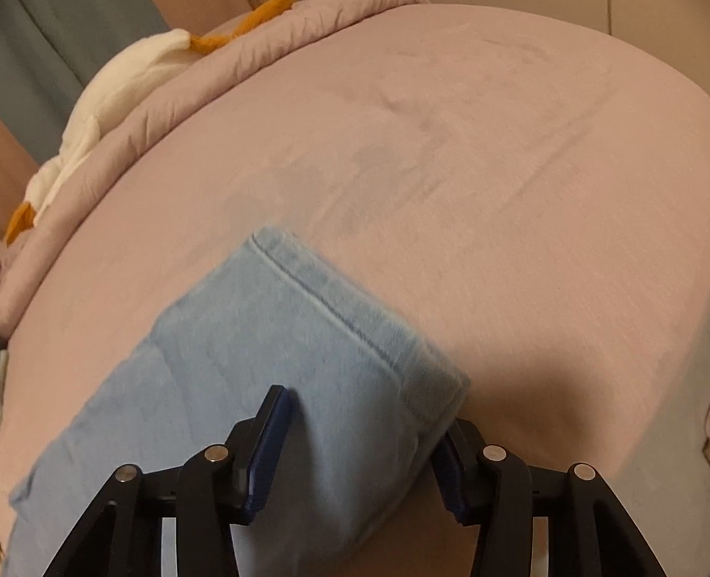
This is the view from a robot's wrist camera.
So how far is the surface at [410, 191] from the surface at [214, 436]?
approximately 0.155 m
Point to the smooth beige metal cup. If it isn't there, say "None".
None
Give a pixel on a rolled pink quilt, and its distance along the optical axis in m. If it isn't there, say "None".
[262, 48], 0.456 m
Range to the leg @ [334, 339]? If it isn't there, say "None".
approximately 0.127 m
